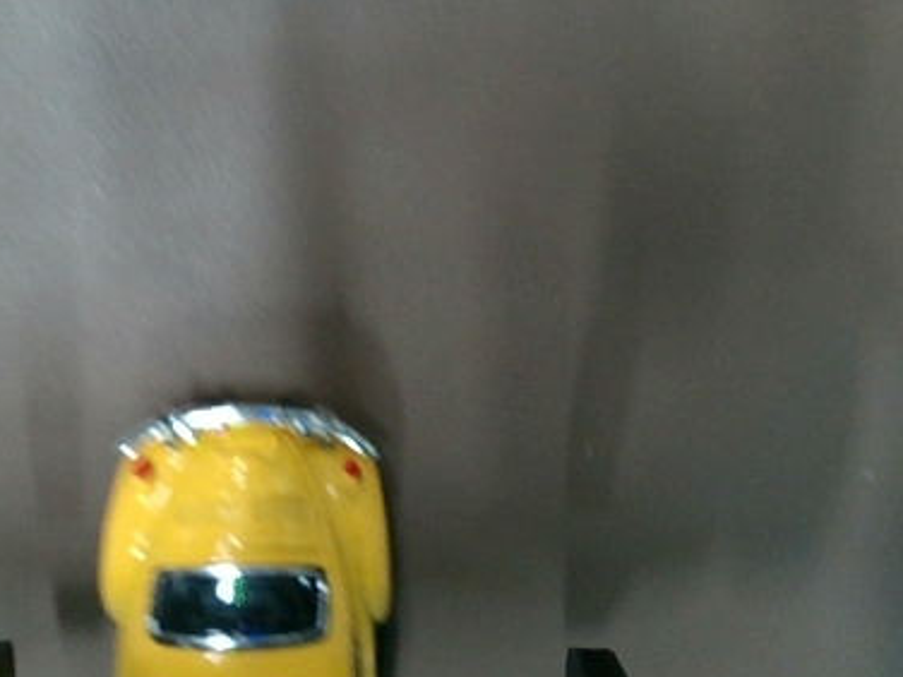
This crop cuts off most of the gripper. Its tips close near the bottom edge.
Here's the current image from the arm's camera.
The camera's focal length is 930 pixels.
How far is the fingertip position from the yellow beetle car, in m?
0.041 m
